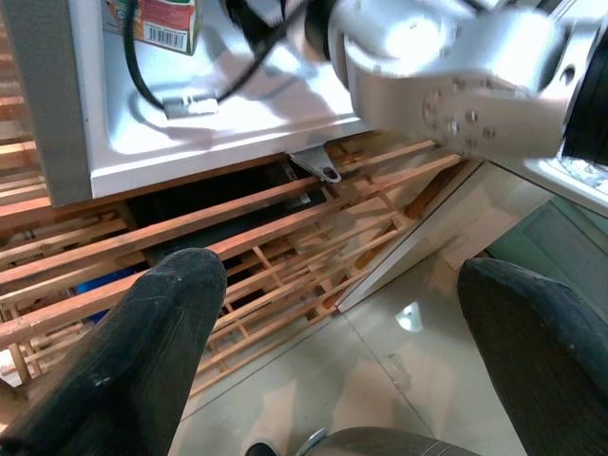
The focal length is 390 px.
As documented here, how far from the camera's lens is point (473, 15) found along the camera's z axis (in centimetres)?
16.9

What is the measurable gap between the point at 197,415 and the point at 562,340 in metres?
0.801

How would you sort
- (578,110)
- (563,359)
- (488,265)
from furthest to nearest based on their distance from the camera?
(578,110), (488,265), (563,359)

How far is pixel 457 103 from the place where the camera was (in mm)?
169

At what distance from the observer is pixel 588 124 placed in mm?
150

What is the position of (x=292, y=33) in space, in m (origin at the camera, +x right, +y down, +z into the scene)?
(-0.010, -0.119, 0.234)

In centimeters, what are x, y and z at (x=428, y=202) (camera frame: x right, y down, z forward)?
(19.6, -4.1, 62.5)

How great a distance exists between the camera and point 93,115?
0.187 metres

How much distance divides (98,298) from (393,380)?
83.1cm

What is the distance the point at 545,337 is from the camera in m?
0.069

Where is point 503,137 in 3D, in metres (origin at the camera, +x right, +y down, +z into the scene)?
(0.086, -0.040, 0.168)

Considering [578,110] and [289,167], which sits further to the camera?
[289,167]

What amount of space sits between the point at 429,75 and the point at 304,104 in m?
0.153

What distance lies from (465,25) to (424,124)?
0.045m

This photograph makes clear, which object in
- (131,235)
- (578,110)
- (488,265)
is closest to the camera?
(488,265)

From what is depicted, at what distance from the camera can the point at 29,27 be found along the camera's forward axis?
14.2 centimetres

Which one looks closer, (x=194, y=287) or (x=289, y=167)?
(x=194, y=287)

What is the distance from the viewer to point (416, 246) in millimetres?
716

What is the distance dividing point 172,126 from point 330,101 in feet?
0.461

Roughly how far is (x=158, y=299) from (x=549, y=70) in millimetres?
164

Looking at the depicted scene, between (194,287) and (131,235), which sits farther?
(131,235)

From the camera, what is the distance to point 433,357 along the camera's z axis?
0.980m

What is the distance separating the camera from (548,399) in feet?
0.224
